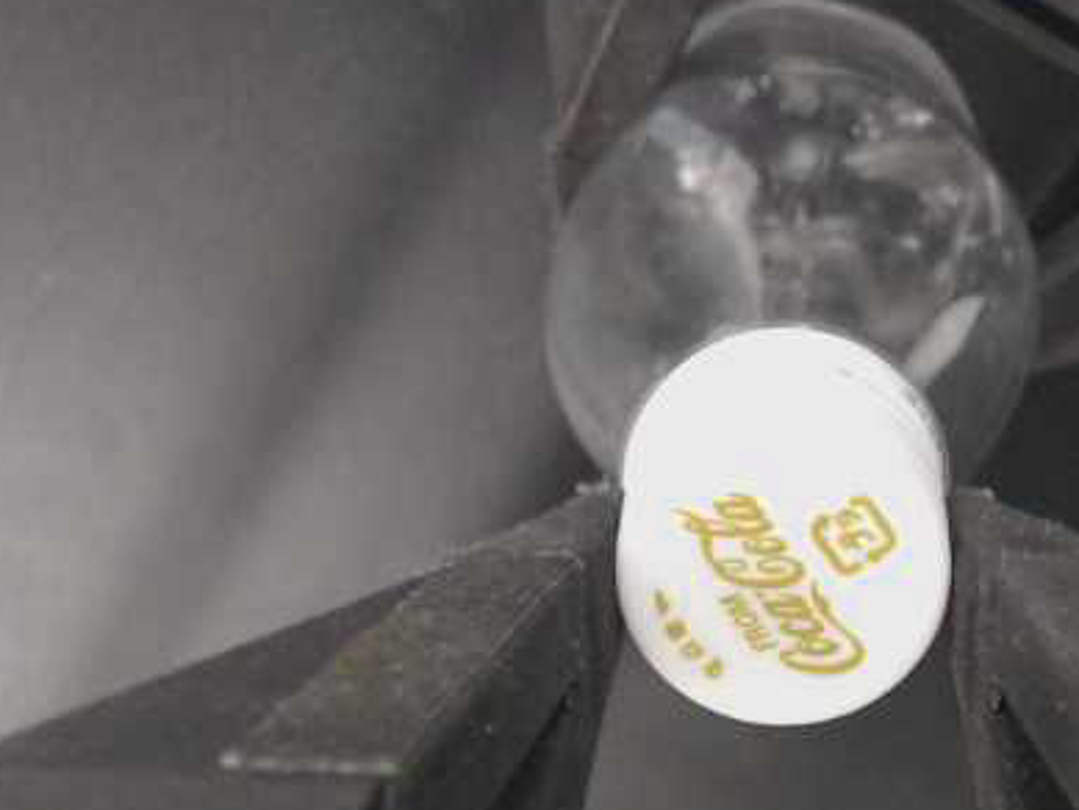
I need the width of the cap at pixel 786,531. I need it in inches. 1.1
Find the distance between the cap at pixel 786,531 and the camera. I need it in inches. 5.9
